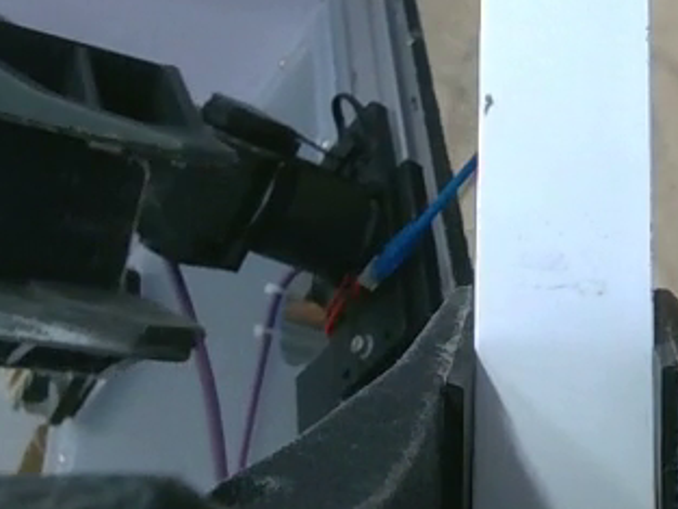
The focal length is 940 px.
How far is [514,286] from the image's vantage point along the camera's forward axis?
4.59 inches

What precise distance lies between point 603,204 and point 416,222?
41.5cm

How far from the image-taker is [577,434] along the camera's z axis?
112 millimetres

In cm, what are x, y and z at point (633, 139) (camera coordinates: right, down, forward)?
(3.8, -1.5, 11.6)

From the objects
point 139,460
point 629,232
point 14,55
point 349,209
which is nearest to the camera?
point 629,232

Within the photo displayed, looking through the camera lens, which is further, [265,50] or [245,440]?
[265,50]

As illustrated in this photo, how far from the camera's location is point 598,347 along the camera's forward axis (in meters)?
0.113

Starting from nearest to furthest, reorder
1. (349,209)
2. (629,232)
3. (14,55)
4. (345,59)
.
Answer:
1. (629,232)
2. (14,55)
3. (349,209)
4. (345,59)

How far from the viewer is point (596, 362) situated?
0.370 ft

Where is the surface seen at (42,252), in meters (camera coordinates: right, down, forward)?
(-0.074, -0.001, 0.271)

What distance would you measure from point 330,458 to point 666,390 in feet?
0.155

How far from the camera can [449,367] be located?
126 millimetres

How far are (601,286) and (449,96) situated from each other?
478 millimetres

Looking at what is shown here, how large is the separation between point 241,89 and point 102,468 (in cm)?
34.2

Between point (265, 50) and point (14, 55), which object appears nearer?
point (14, 55)

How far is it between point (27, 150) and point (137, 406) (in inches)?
23.76

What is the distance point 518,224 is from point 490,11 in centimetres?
2.9

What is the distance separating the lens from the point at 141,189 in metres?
0.281

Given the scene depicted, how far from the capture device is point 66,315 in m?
0.224

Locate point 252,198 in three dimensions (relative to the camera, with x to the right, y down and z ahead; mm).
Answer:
(-42, -30, 519)

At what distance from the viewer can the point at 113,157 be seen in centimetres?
27.6

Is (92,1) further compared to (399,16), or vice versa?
(92,1)

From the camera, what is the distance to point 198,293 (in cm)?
81.5
